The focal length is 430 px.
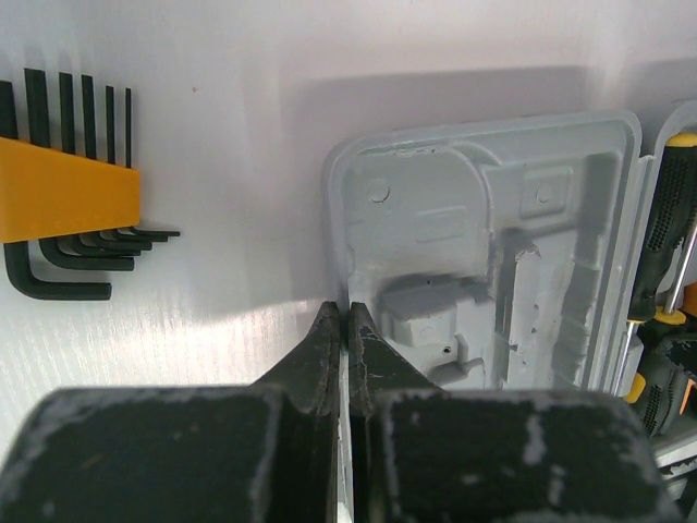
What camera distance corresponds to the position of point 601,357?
0.198m

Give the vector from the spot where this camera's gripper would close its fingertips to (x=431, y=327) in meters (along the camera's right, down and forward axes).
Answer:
(0.032, 0.006, 0.010)

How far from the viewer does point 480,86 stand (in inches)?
5.95

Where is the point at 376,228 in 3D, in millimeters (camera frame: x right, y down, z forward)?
(9, -12, 151)

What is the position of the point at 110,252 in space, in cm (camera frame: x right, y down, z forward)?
(-7.4, -0.3, 12.9)

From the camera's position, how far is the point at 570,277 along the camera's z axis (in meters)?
0.190

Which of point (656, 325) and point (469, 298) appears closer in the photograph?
point (469, 298)

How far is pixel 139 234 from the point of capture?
5.13 inches

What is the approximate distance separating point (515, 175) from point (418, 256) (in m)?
0.048

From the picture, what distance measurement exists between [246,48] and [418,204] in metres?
0.075

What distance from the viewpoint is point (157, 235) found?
0.132 meters

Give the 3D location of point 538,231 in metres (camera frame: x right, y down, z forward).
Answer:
(0.078, -0.013, 0.176)

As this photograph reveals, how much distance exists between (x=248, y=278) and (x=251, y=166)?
3.9 centimetres

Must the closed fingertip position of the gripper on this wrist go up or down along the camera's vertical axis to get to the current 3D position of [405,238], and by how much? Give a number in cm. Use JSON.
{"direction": "up", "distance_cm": 2.7}

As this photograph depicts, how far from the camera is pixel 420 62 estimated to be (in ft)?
0.463

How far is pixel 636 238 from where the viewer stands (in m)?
0.175

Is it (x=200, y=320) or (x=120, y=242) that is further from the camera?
(x=200, y=320)

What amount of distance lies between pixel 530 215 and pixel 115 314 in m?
0.158

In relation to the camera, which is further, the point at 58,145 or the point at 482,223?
the point at 482,223

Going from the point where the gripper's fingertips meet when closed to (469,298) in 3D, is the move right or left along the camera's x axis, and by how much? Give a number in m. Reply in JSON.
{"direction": "right", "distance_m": 0.049}

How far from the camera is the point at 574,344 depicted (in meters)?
0.199

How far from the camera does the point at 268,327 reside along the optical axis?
15.8cm

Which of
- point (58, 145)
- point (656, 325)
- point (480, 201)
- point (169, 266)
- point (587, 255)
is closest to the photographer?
point (58, 145)

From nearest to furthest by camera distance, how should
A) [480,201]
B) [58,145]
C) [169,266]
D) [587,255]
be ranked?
[58,145]
[169,266]
[480,201]
[587,255]

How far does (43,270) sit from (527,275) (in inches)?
6.73

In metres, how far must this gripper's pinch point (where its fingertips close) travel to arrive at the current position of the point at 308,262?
0.023

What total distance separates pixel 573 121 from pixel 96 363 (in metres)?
0.186
